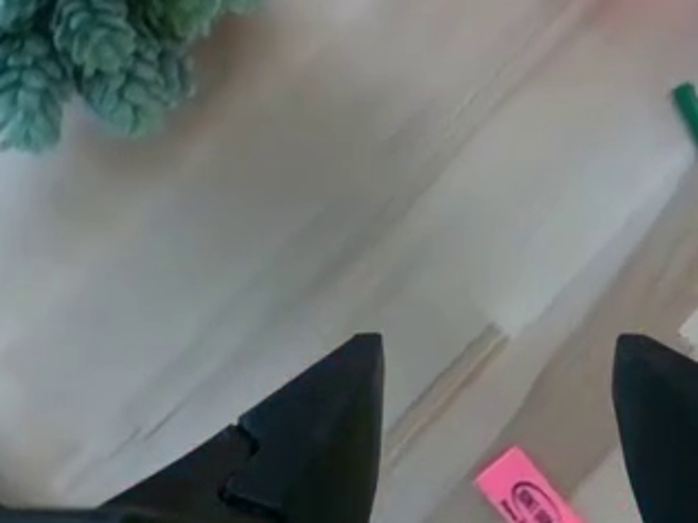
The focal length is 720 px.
Please determine how far apart the pink eraser at [532, 510] and pixel [659, 222] are. [centimetres] No need to be exact. Leave out the unit.
Answer: 12
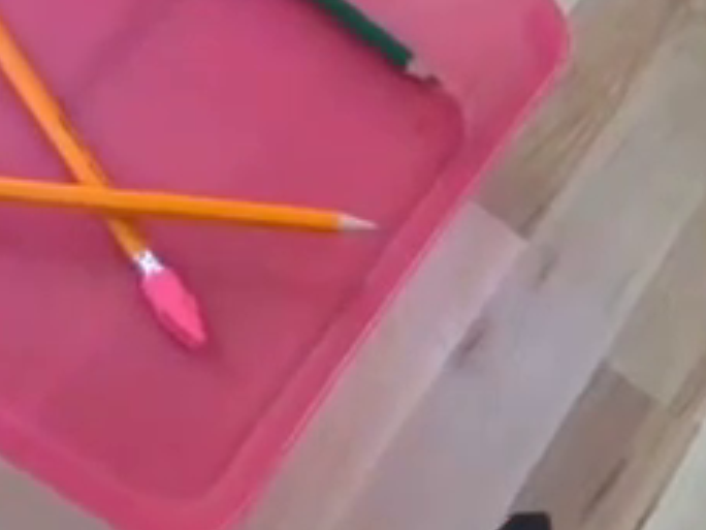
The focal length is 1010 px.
Please determine how far apart the pink plastic bin at [252, 373] and pixel [435, 333] are. [centimetres] No need to be exact. Leave out the unit.
Answer: 6
